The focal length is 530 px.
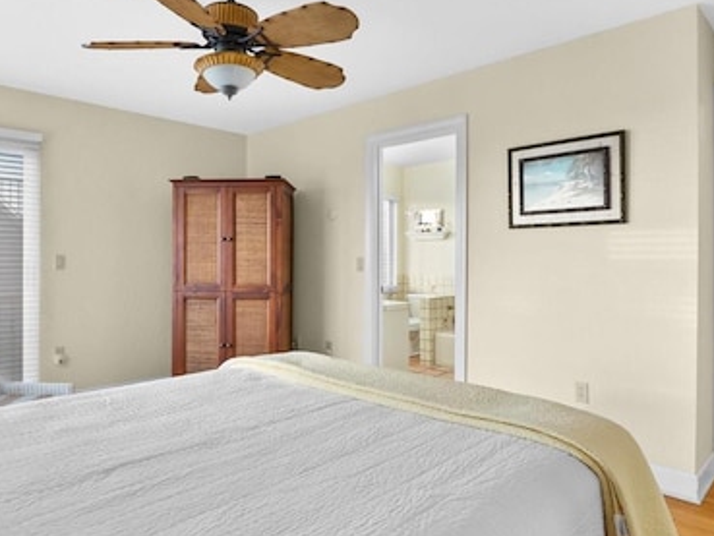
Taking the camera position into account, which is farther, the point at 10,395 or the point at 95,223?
the point at 95,223

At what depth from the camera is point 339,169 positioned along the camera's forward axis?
460cm

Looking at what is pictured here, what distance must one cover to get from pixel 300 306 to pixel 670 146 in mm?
3174

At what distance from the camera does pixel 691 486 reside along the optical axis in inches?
111

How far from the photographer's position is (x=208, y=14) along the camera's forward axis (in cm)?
204

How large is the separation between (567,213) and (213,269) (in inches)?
109

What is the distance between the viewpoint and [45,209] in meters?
4.02

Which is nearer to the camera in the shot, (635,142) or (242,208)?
(635,142)

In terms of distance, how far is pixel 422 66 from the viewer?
361 centimetres

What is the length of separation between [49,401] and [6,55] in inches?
103

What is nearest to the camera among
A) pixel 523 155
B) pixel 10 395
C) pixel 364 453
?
pixel 364 453

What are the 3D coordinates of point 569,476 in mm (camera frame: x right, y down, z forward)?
(491, 486, 1286)

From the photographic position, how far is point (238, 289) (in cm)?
445

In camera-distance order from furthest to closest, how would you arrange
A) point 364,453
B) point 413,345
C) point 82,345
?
point 413,345, point 82,345, point 364,453

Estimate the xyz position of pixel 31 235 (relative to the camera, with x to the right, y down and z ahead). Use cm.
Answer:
(-252, -26, 398)

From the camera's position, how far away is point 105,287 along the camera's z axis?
4.39 m

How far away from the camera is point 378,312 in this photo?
442 cm

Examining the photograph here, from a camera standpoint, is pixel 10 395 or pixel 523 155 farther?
pixel 523 155

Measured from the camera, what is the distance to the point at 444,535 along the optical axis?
3.15ft

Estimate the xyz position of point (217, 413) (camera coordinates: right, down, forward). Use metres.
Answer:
(-0.44, 0.46, 1.67)

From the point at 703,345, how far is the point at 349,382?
2037 millimetres

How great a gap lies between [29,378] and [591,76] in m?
4.39

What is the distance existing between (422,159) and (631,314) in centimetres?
403
